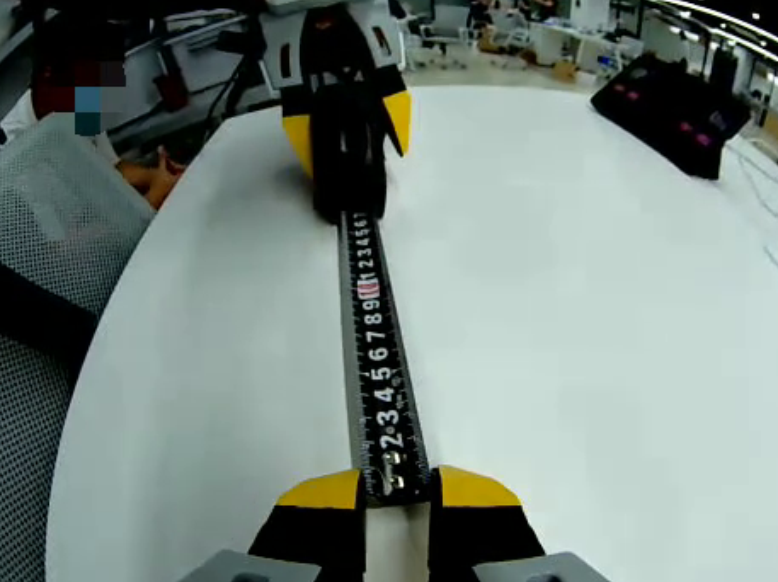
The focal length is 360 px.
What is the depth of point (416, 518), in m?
0.111
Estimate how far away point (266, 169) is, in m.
0.312
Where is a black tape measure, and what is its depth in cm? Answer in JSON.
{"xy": [392, 463], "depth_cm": 11.7}
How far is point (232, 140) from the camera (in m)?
0.388
